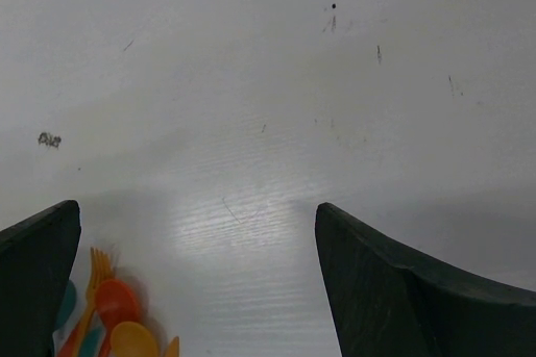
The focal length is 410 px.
Operator: Determine whether the orange utensil at pixel [117, 303] is within 30cm of the end-effector fingertips. Yes or no?
Robot: yes
Operator: What's the approach-axis offset to the fork at pixel [101, 271] from the fingertips?
Robot: 6.0cm in the pointing direction.
Operator: Am I, at my fingertips, closer than 30cm to the teal spoon at pixel [88, 350]? Yes or no?
Robot: yes
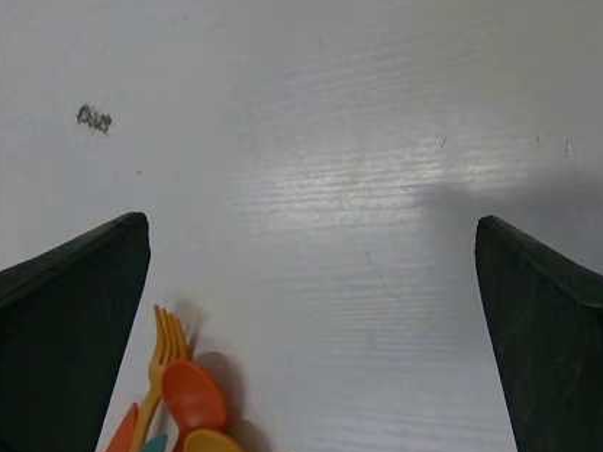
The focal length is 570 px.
Operator: Determine whether the orange utensil at pixel [194, 399] is within 9.5cm of the end-effector fingertips. Yes or no?
Robot: no
Operator: What's the approach-axis offset to the fork at pixel [171, 346] from the fingertips?
Robot: 3.0cm in the pointing direction.
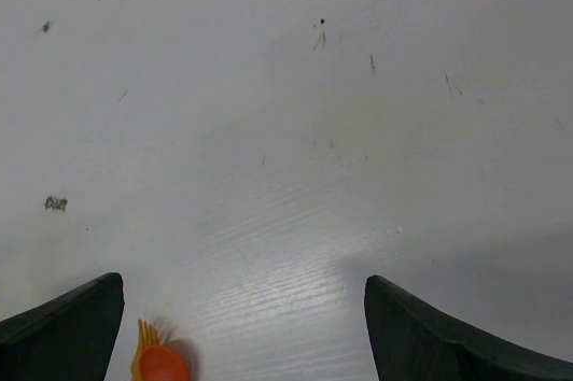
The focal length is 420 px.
Operator: Determine whether the fork at pixel [149, 338] is within 40cm of the end-effector fingertips. Yes or no?
Robot: yes
Operator: What's the approach-axis offset to the orange spoon at pixel [164, 370] from the fingertips?
Robot: 3.0cm in the pointing direction.
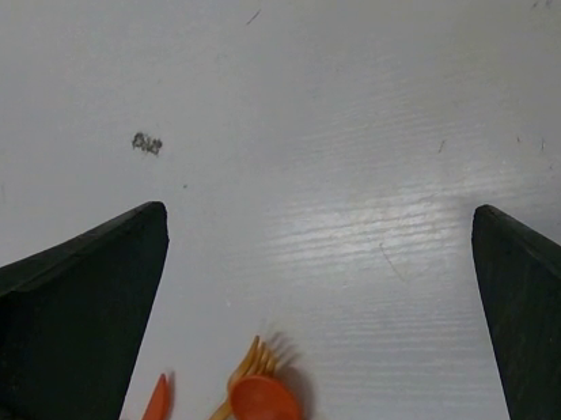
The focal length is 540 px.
Operator: Determine whether the orange spoon at pixel [264, 404] is within 8.8cm of the end-effector fingertips. Yes or no?
Robot: no
Operator: What's the approach-axis offset to the fork at pixel [261, 362] from the fingertips?
Robot: 1.6cm in the pointing direction.
